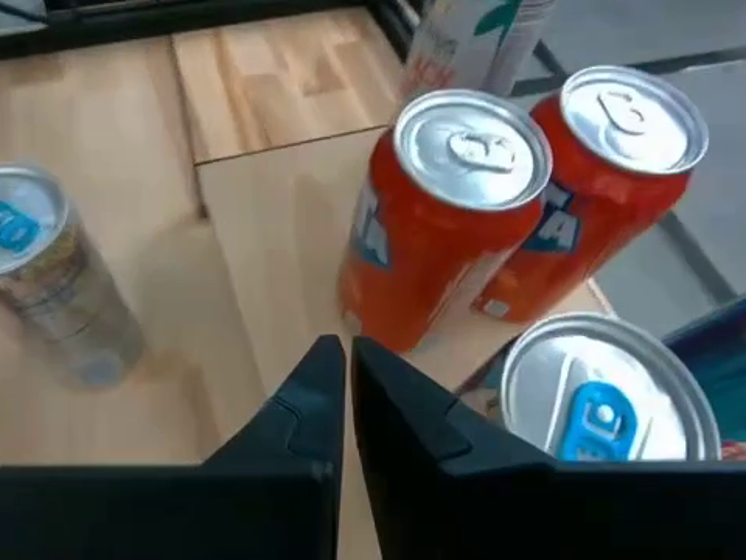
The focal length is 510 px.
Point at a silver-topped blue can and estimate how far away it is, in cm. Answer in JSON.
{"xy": [742, 347], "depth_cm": 15.4}
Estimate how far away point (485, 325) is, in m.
0.271
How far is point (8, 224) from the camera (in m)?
0.183
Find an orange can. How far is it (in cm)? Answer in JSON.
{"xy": [448, 210], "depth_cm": 16.2}
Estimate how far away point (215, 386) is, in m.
0.294
